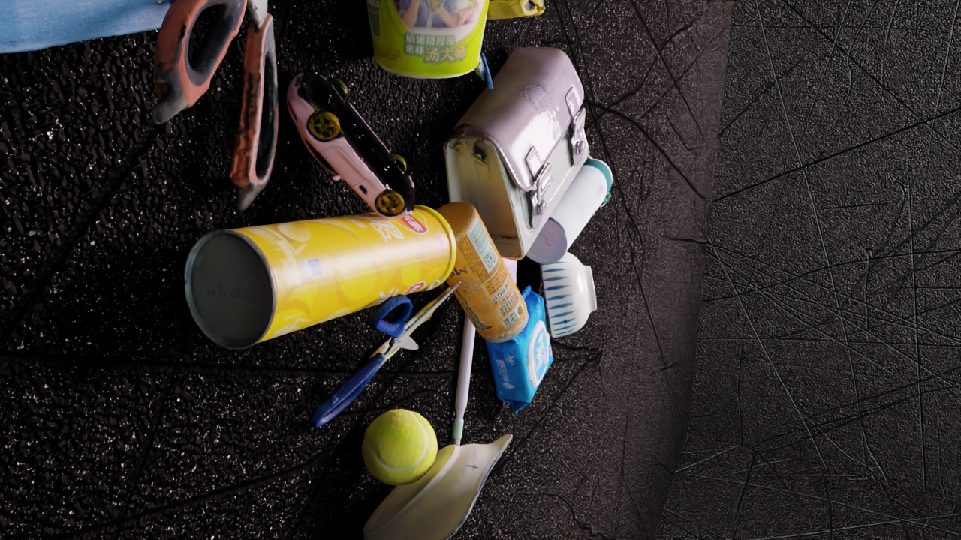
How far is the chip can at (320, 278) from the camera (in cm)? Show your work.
Edge pixels: (185, 295), (455, 262)
Actual size across the view: about 18.9 cm
Apparent size = sqrt((455 - 185)^2 + (295 - 262)^2) = 272 px
Focal length: about 690 px
Distance from the camera = focal length * actual size / apparent size = 690 * 18.9 / 272 = 47.9 cm
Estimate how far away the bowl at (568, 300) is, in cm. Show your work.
Edge pixels: (564, 254), (577, 331)
Actual size across the view: about 10.4 cm
Apparent size = sqrt((577 - 564)^2 + (331 - 254)^2) = 78 px
Distance from the camera = focal length * actual size / apparent size = 690 * 10.4 / 78 = 92.0 cm
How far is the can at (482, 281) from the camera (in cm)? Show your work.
Edge pixels: (440, 207), (511, 338)
Actual size across the view: about 14.5 cm
Apparent size = sqrt((511 - 440)^2 + (338 - 207)^2) = 149 px
Distance from the camera = focal length * actual size / apparent size = 690 * 14.5 / 149 = 67.1 cm
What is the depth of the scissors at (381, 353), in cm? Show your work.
Edge pixels: (313, 425), (457, 285)
Actual size across the view: about 16.0 cm
Apparent size = sqrt((457 - 313)^2 + (425 - 285)^2) = 201 px
Distance from the camera = focal length * actual size / apparent size = 690 * 16.0 / 201 = 54.9 cm
